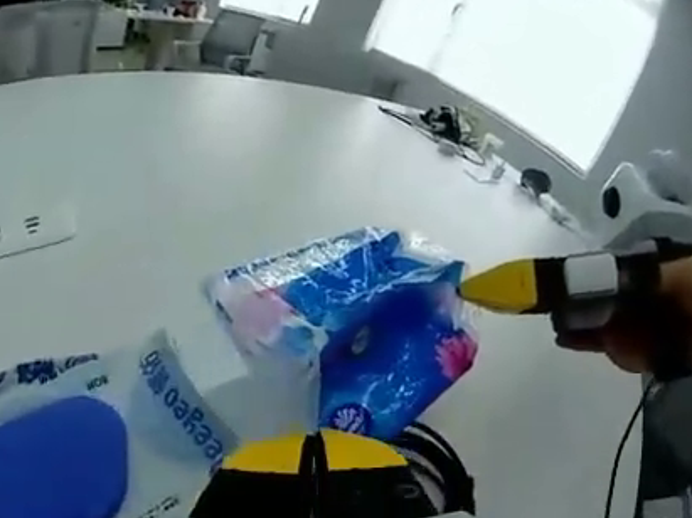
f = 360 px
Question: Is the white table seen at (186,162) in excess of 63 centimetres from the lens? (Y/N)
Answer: N

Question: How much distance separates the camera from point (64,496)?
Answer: 9.7 centimetres, roughly.

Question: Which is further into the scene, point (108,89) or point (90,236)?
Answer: My answer is point (108,89).

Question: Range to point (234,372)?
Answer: Its depth is about 21.3 centimetres.

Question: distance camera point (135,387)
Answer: Somewhere near 16.7 centimetres.

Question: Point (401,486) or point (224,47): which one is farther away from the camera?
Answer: Point (224,47), I'd say.

